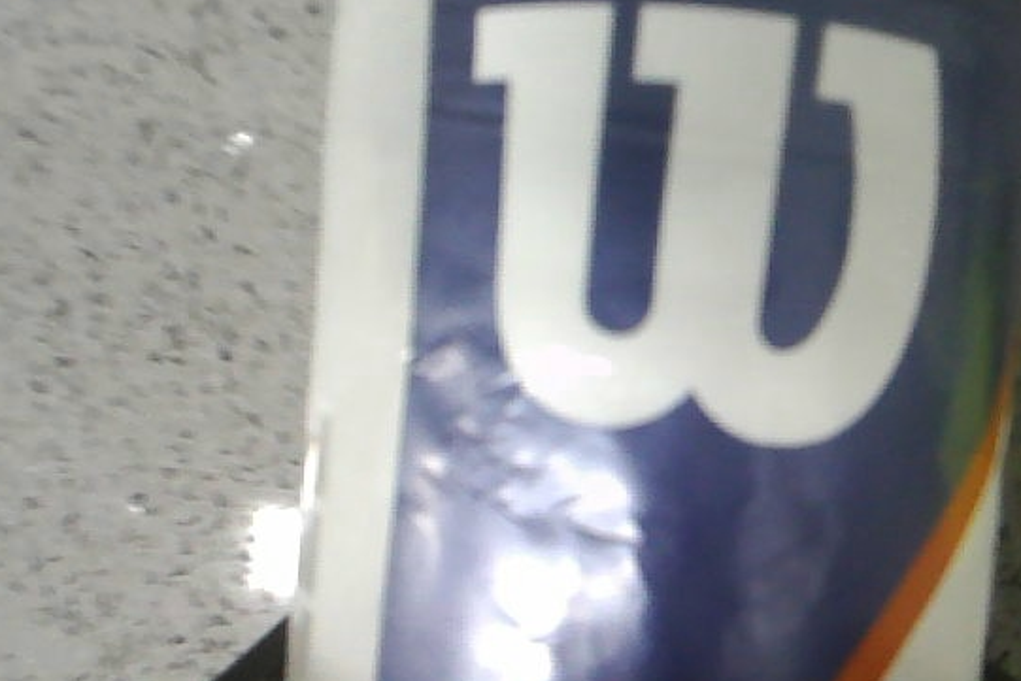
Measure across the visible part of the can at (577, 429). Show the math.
Physical size ~ 5.9 cm
Edges: (310, 410), (999, 460)
Size in the image = sqrt((999 - 310)**2 + (460 - 410)**2) = 691 px
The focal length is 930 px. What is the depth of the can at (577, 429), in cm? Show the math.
Depth = focal length * physical size / size in the image = 930 * 5.9 / 691 = 7.9 cm
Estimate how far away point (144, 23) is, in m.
0.161
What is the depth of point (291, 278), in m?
0.160
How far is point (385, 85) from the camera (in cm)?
7.5
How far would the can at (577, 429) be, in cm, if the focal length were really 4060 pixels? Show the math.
Depth = focal length * physical size / size in the image = 4060 * 5.9 / 691 = 34.7 cm
